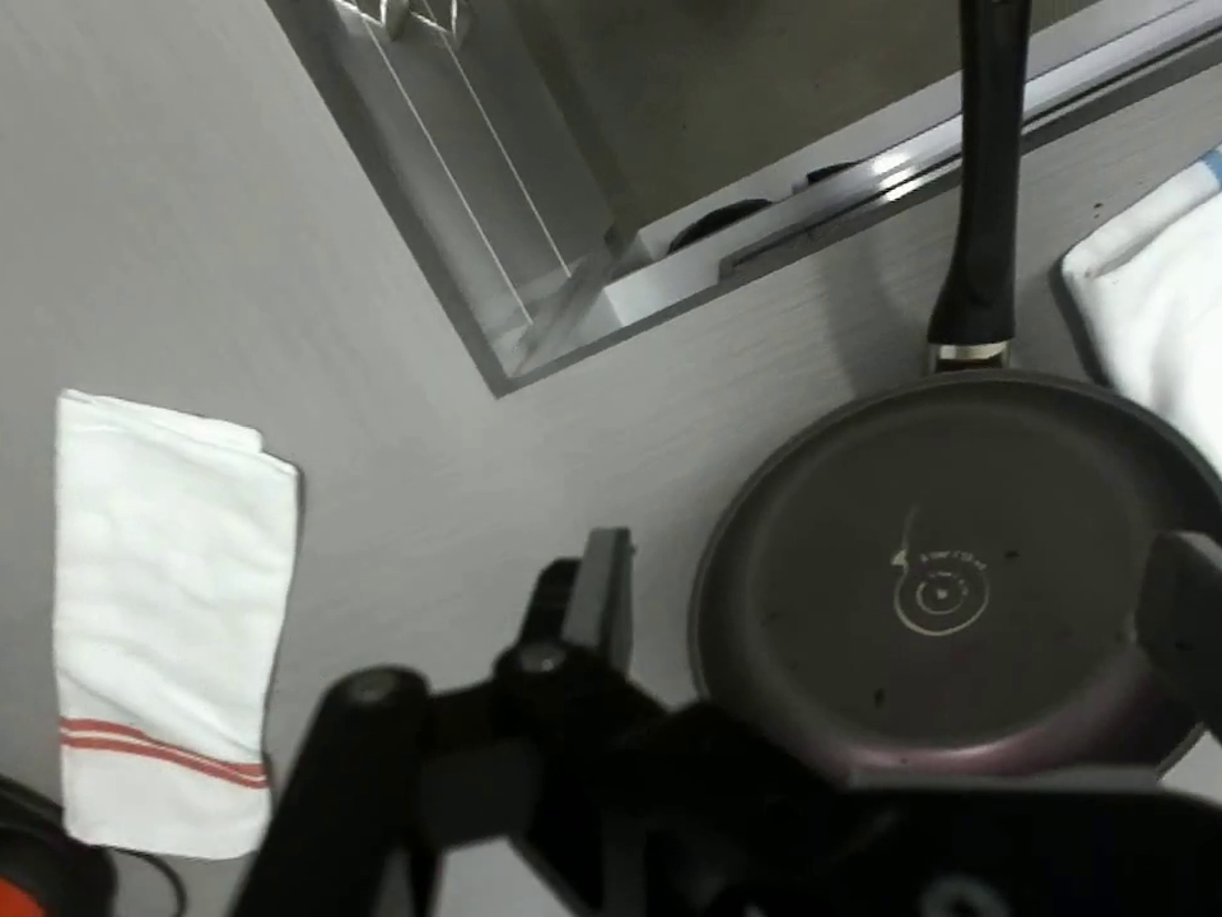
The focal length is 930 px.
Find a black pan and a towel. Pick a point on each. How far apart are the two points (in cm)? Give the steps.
Black pan: pixel (924, 562), depth ≈ 58.7 cm
Towel: pixel (177, 501), depth ≈ 59.7 cm
Gap across the image ≈ 47.6 cm
Depth gap = 59.7 - 58.7 = 1.0 cm
Distance = √(gap across the image² + depth gap²) = √(47.6² + 1.0²) = 47.6 cm
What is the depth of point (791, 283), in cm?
53.0
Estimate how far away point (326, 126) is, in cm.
51.1
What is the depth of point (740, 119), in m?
1.358
